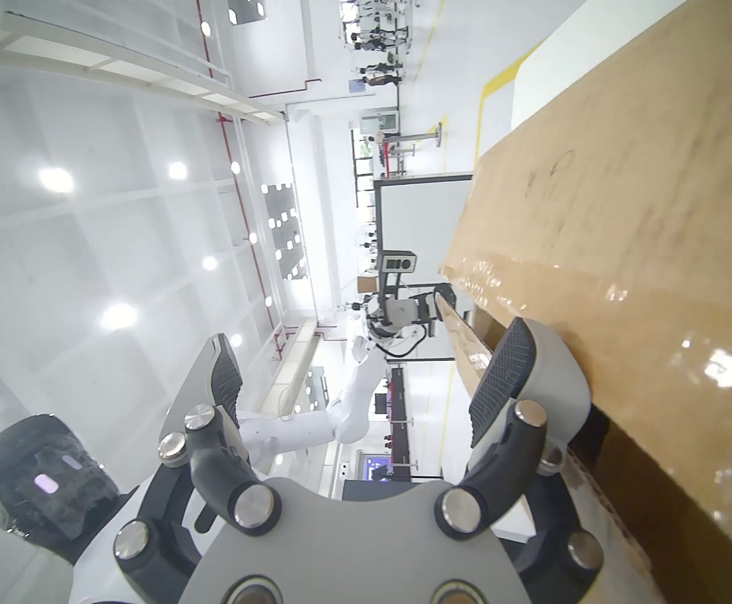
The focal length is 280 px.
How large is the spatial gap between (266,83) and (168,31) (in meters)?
1.73

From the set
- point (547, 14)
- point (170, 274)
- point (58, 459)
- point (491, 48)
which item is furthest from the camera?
point (170, 274)

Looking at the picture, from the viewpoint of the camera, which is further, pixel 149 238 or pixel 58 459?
pixel 149 238

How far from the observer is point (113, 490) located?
45.2 cm

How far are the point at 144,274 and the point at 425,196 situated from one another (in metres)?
4.58

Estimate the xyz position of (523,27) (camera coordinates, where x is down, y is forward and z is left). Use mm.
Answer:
(-1562, 1418, -890)

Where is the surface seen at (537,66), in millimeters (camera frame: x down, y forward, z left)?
(-404, 437, -292)

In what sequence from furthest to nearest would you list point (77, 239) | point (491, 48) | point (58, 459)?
point (77, 239), point (491, 48), point (58, 459)

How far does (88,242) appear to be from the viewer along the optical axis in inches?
130.16

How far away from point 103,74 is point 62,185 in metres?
1.56

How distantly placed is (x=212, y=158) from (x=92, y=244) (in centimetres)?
283.7

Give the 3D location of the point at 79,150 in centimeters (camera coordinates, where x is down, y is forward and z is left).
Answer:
(-196.0, 319.3, 354.9)

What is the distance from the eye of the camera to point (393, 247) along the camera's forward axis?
3.197ft

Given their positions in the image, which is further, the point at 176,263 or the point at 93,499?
the point at 176,263

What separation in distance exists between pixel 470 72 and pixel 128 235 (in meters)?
4.56

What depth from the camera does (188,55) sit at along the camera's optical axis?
14.089ft

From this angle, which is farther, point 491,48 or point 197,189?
point 197,189

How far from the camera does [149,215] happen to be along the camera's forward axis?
407.4 centimetres

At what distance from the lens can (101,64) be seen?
3021 millimetres

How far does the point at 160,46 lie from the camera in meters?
3.90

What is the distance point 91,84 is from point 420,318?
5.40 meters

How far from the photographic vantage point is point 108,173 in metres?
3.53

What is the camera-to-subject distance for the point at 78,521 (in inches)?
15.11
